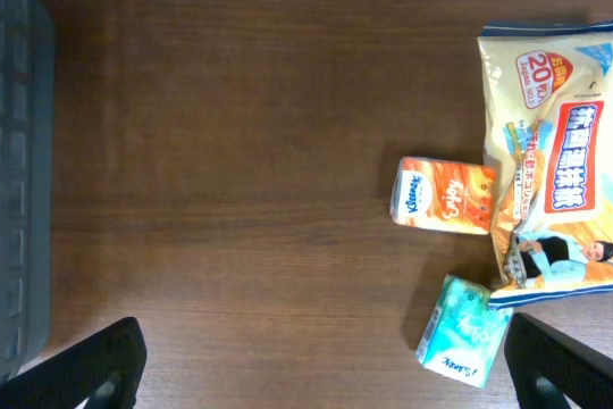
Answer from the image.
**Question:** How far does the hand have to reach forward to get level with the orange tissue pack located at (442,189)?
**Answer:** 19.5 cm

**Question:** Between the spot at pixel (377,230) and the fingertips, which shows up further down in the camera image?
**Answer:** the fingertips

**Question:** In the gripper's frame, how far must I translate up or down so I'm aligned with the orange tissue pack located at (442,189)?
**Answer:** 4.4 cm down

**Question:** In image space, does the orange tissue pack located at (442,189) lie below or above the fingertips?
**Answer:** above

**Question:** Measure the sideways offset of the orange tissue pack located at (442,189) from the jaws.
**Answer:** 9.0 cm right

